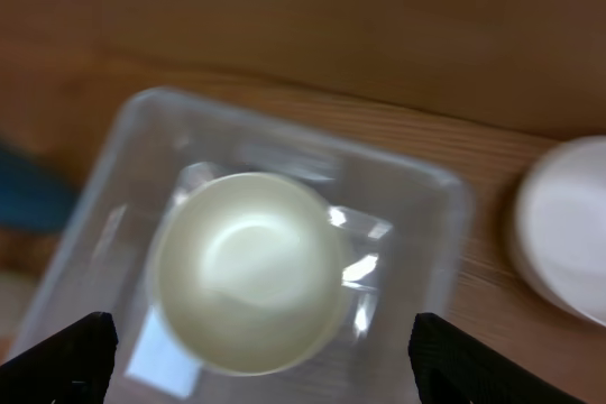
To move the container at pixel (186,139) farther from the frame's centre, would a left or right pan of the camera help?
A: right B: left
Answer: A
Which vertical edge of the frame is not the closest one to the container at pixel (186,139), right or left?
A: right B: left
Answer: A
